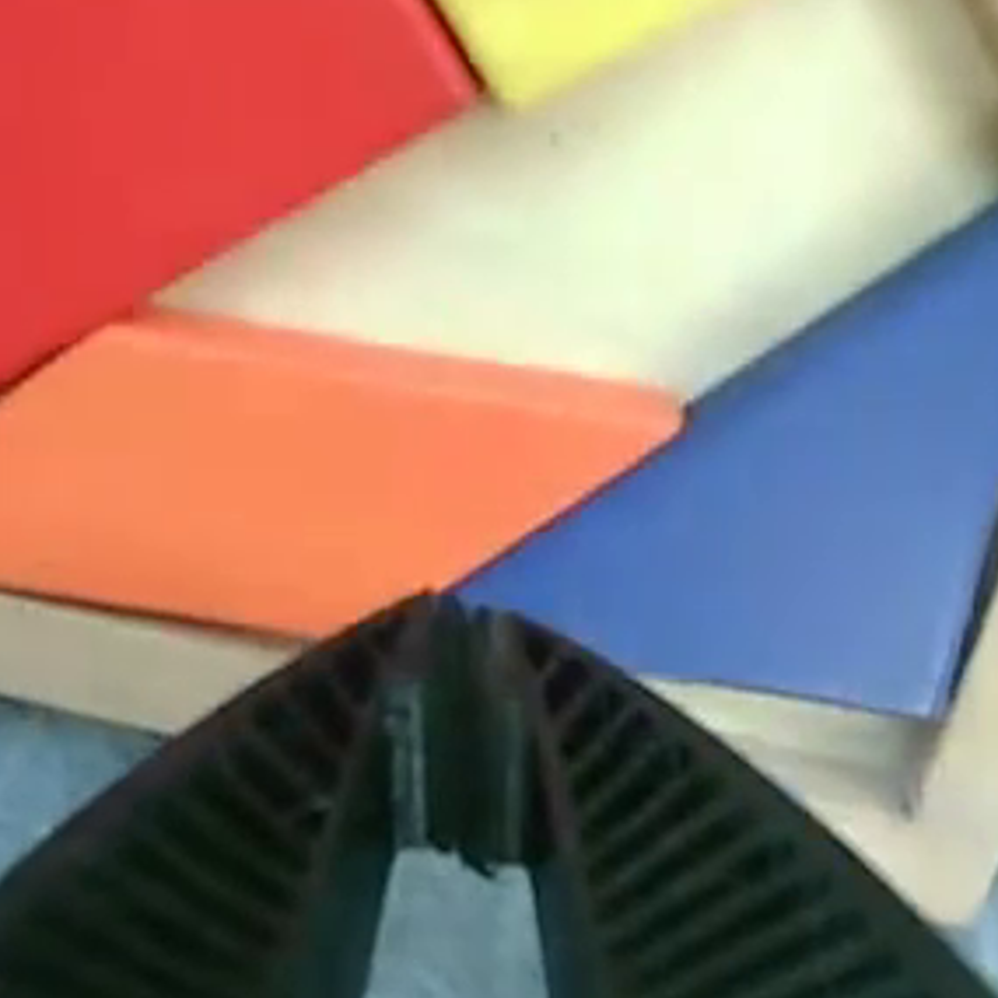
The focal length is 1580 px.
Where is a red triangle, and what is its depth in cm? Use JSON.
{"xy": [141, 19], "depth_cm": 12.1}
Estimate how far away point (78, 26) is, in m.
0.12
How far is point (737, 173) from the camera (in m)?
0.13
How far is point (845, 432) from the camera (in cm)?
13.1
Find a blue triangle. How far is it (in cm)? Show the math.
Position in the image: (793, 551)
Edge pixels: (745, 369), (962, 648)
Span in pixels = √((962 − 745)² + (648 − 369)²) = 353 px
Actual span ≈ 3.1 cm
Depth = focal length × actual span ÷ span in pixels = 1580 × 3.1 ÷ 353 = 13.9 cm
